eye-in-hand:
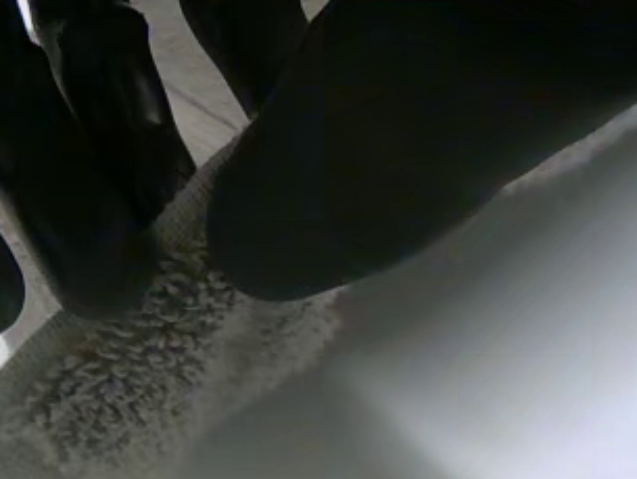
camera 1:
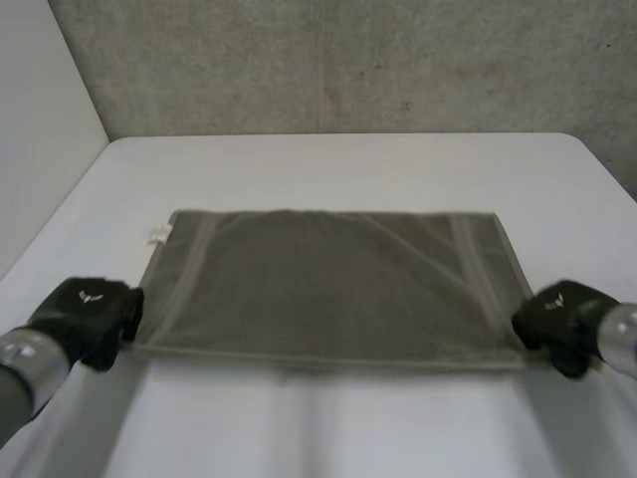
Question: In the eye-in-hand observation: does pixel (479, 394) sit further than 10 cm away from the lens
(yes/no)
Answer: Yes.

